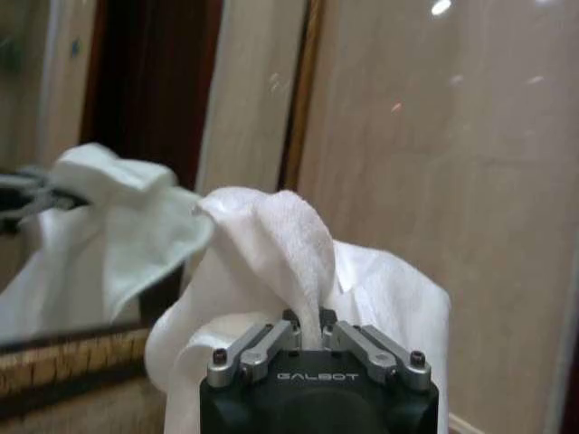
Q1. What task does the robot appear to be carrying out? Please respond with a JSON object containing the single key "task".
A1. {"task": "wiping a mirror with a white cloth"}

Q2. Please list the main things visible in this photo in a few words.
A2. Gripper, white cloth, mirror with reflection, beige wall.

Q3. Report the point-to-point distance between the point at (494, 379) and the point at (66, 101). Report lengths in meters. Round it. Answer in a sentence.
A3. The point at (66, 101) lies at a distance from the point at (494, 379) of about 1.68 m.

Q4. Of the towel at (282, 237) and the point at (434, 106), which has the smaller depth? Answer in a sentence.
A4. Between the towel at (282, 237) and the point at (434, 106), the one more in the foreground is the towel at (282, 237).

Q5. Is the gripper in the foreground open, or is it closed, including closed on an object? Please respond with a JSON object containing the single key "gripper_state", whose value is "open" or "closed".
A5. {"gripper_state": "closed"}

